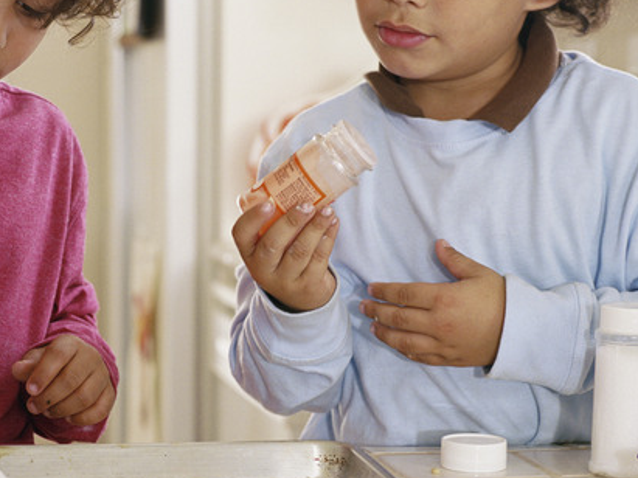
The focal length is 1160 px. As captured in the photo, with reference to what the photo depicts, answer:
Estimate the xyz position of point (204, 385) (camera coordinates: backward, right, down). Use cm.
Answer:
(-275, -27, 35)

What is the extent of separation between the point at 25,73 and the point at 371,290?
9.15ft

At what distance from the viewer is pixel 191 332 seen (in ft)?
9.07

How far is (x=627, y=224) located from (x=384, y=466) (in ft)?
1.08

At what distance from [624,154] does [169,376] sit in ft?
6.23

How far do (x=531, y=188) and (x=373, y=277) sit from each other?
16cm

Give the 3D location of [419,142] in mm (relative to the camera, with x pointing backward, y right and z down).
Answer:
(-1106, 95, -92)

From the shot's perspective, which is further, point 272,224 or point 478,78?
point 478,78

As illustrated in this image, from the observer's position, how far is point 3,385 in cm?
111

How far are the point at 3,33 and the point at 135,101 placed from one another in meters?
2.39

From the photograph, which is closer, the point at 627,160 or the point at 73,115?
the point at 627,160

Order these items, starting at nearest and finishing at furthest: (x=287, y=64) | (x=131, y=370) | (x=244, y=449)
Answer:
(x=244, y=449)
(x=287, y=64)
(x=131, y=370)

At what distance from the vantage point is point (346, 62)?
2.53m

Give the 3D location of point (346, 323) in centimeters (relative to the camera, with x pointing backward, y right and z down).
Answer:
(-102, 2, 7)

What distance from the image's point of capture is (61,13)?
1.06 meters

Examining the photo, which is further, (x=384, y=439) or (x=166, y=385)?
(x=166, y=385)

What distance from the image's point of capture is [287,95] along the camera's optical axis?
2.50 metres

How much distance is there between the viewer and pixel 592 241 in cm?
105

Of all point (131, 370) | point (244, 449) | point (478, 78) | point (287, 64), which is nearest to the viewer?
point (244, 449)

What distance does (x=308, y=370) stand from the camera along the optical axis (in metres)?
1.01

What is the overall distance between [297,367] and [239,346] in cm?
9

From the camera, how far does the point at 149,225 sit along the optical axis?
3.10 metres

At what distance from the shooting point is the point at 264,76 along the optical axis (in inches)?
98.4
